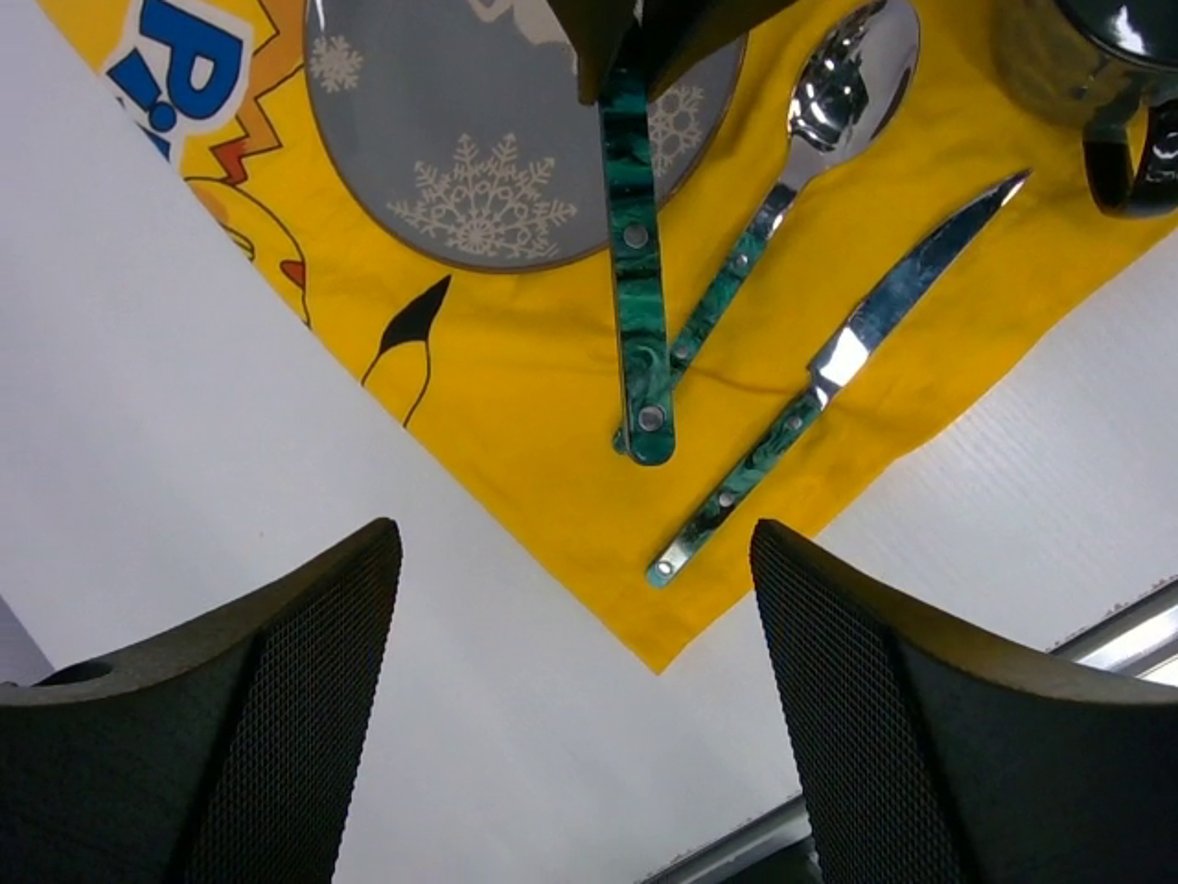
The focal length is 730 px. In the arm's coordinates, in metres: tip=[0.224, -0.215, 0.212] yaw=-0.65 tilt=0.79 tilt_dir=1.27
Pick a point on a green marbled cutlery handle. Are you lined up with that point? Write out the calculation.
Green marbled cutlery handle: pixel (803, 409)
Going straight down, the gripper lands at: (718, 427)
Error right in the picture ~ 0.036 m
Error up in the picture ~ 0.010 m
Picture right, in the arm's axes = (cos(yaw), sin(yaw)) = (cos(-0.65), sin(-0.65)) = (0.796, -0.605)
Picture up, in the arm's axes = (-sin(yaw), cos(yaw)) = (0.605, 0.796)
Move = error right * picture right + error up * picture up = 0.036 * (0.796, -0.605) + 0.010 * (0.605, 0.796) = (0.035, -0.014) m
New position = tip + move = (0.224, -0.215) + (0.035, -0.014) = (0.259, -0.229) m
Distance to move = sqrt(0.035**2 + (-0.014)**2) = 0.038 m
Lined up (within 0.02 m)? 0.038 >= 0.02, so no
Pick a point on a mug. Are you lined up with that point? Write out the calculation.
Mug: pixel (1081, 63)
Going straight down, the gripper lands at: (718, 427)
Error right in the picture ~ 0.115 m
Error up in the picture ~ 0.121 m
Picture right, in the arm's axes = (cos(yaw), sin(yaw)) = (cos(-0.65), sin(-0.65)) = (0.796, -0.605)
Picture up, in the arm's axes = (-sin(yaw), cos(yaw)) = (0.605, 0.796)
Move = error right * picture right + error up * picture up = 0.115 * (0.796, -0.605) + 0.121 * (0.605, 0.796) = (0.165, 0.027) m
New position = tip + move = (0.224, -0.215) + (0.165, 0.027) = (0.389, -0.188) m
Distance to move = sqrt(0.165**2 + 0.027**2) = 0.167 m
Lined up (within 0.02 m)? 0.167 >= 0.02, so no
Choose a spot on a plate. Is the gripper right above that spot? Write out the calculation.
Plate: pixel (455, 129)
Going straight down, the gripper lands at: (718, 427)
Error right in the picture ~ -0.127 m
Error up in the picture ~ 0.139 m
Picture right, in the arm's axes = (cos(yaw), sin(yaw)) = (cos(-0.65), sin(-0.65)) = (0.796, -0.605)
Picture up, in the arm's axes = (-sin(yaw), cos(yaw)) = (0.605, 0.796)
Move = error right * picture right + error up * picture up = -0.127 * (0.796, -0.605) + 0.139 * (0.605, 0.796) = (-0.017, 0.187) m
New position = tip + move = (0.224, -0.215) + (-0.017, 0.187) = (0.207, -0.028) m
Distance to move = sqrt((-0.017)**2 + 0.187**2) = 0.188 m
Lined up (within 0.02 m)? 0.188 >= 0.02, so no
